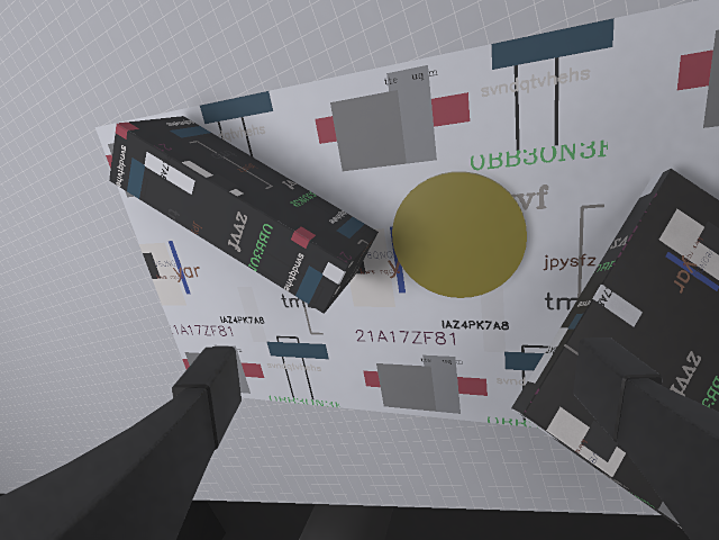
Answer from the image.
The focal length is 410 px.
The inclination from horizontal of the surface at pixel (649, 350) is 39 degrees.
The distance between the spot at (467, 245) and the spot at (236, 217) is 146 millimeters.
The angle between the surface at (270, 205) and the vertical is 0 degrees.
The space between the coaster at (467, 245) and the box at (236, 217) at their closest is 10 millimeters.
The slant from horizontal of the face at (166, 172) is 0 degrees.
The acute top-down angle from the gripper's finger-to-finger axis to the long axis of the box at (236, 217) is 28 degrees.
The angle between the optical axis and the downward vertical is 30 degrees.
